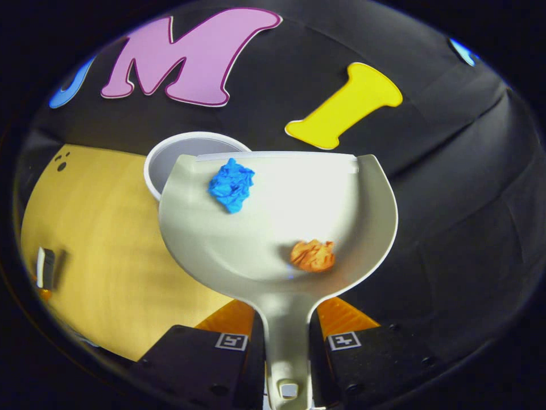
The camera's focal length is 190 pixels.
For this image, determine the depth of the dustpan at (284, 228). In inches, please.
6.3 inches
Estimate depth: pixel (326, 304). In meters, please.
0.102 meters
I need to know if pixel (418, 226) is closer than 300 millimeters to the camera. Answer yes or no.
no
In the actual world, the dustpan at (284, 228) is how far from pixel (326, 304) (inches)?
3.3 inches
